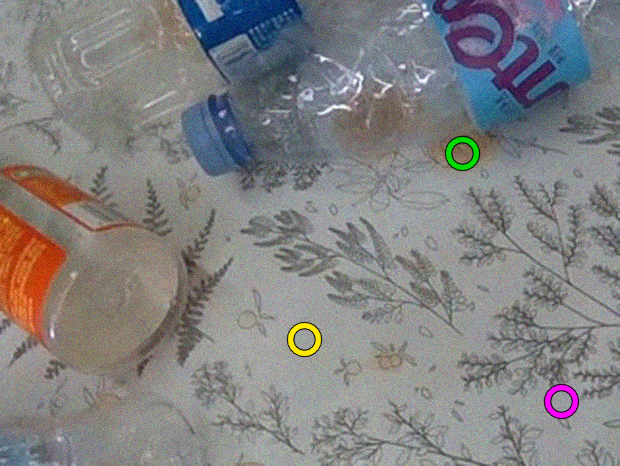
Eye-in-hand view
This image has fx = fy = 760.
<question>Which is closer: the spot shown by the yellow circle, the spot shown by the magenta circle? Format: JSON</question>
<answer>{"result": "spot shown by the magenta circle"}</answer>
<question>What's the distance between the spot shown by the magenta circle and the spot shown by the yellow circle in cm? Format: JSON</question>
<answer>{"result_cm": 10.2}</answer>
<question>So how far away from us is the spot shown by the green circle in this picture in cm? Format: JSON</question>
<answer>{"result_cm": 31.2}</answer>
